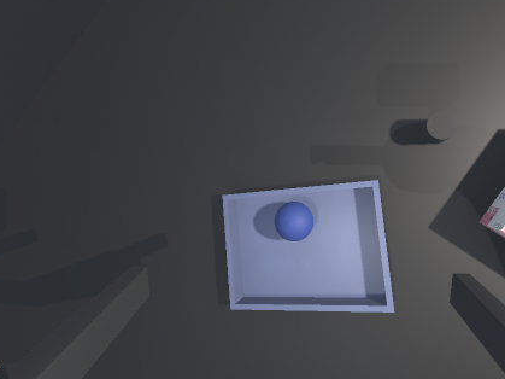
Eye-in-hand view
**Question:** Tell me the gap between the fingertips and the ball. Use meters. Round it.
**Answer:** 0.20

**Question:** Tell me the gap between the fingertips and the tray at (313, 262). Use meters. Round it.
**Answer:** 0.25

**Question:** Tell me the gap between the fingertips and the surface at (459, 116). Use meters. Round it.
**Answer:** 0.28

**Question:** Tell me the gap between the fingertips and the surface at (362, 158). Use meters. Round it.
**Answer:** 0.25

**Question:** Tell me the gap between the fingertips and the surface at (176, 373). Use meters. Round it.
**Answer:** 0.39

